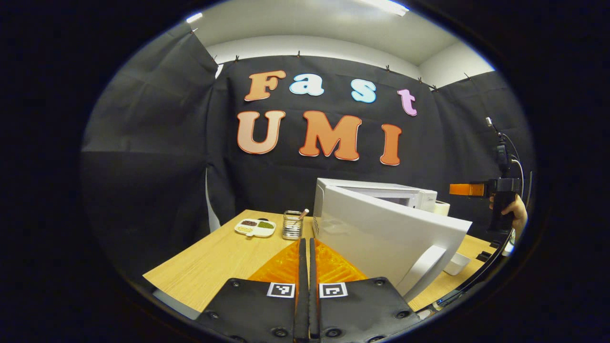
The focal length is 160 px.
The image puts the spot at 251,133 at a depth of 89 cm.
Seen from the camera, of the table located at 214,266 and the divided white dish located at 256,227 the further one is the divided white dish.
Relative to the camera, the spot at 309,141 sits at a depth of 89 cm.
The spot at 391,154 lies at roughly 89 cm from the camera.
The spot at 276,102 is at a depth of 88 cm.
